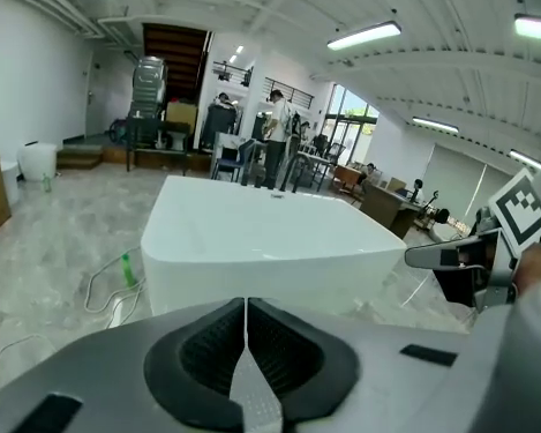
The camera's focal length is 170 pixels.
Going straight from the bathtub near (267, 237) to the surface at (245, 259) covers 17.0 centimeters.
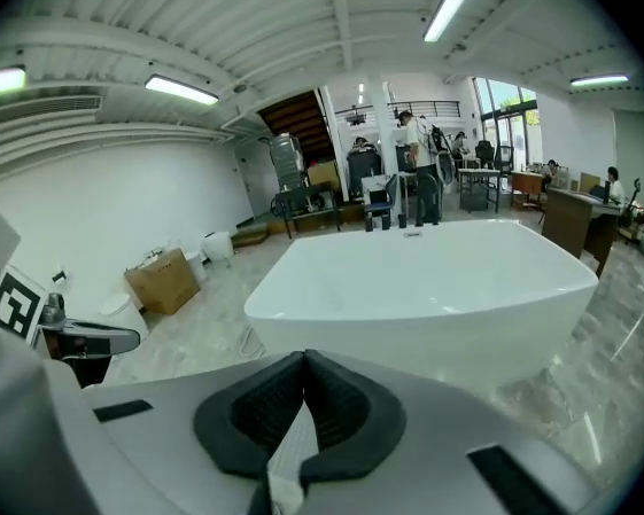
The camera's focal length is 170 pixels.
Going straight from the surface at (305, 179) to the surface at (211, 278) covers 243.6 centimeters.
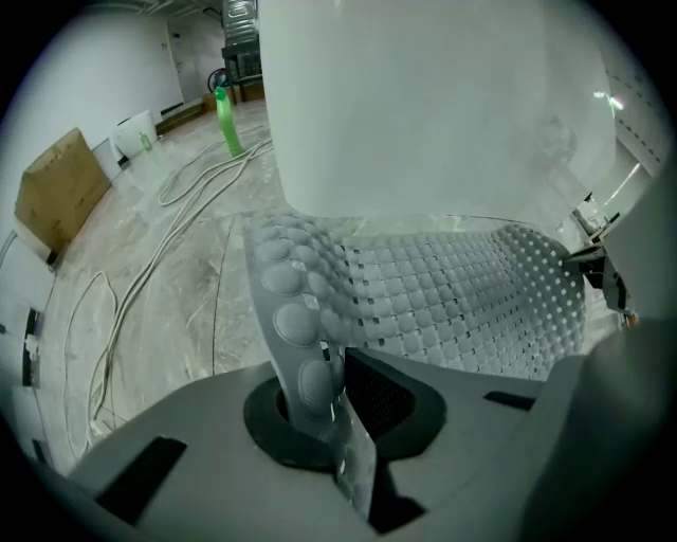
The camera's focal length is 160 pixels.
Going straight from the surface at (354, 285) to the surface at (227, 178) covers 44.1 centimeters.
